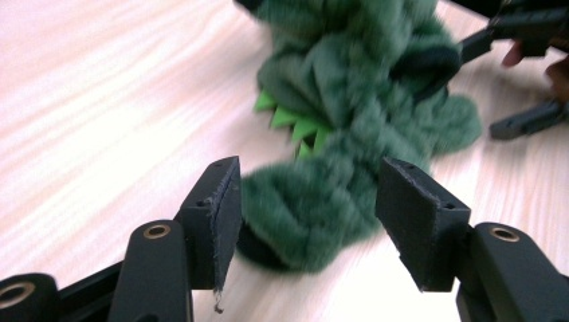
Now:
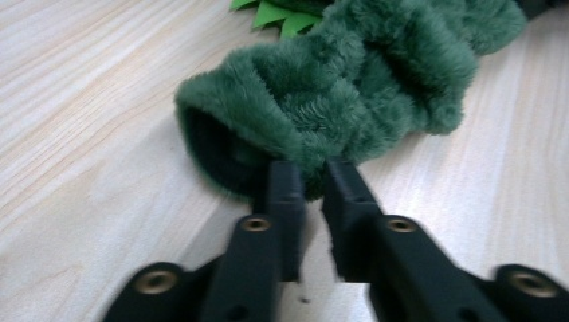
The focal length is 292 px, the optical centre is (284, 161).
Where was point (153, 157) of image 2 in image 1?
hidden
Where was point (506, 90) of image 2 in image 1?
[466, 183]
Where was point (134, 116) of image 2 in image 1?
[179, 195]
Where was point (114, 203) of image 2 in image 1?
hidden
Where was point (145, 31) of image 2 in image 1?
[189, 126]
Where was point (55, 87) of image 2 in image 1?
[123, 170]
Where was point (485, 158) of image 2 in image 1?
hidden
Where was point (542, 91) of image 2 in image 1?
[495, 185]
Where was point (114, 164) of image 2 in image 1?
hidden
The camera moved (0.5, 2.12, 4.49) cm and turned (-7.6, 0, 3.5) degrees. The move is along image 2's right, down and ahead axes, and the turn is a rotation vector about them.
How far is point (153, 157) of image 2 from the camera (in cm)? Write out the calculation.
In image 1: hidden, so can't triangulate
Estimated depth ≈ 12.0 cm
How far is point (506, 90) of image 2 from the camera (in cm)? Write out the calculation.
In image 1: (466, 183)
Lens distortion: small
With the camera's turn undone = (466, 183) rotated by (7.6, 0, -3.5) degrees = (466, 133)
Parallax in y = 133 - 90 = 43 px
Pixels from centre = 133 - 161 = -28 px
Depth = (focal length * move down - pixels from centre * move ahead) / parallax = (292 * 2.12 - (-28) * 4.49) / 43 = (619.04 - (-125.72)) / 43 = 744.76 / 43 = 17.3 cm
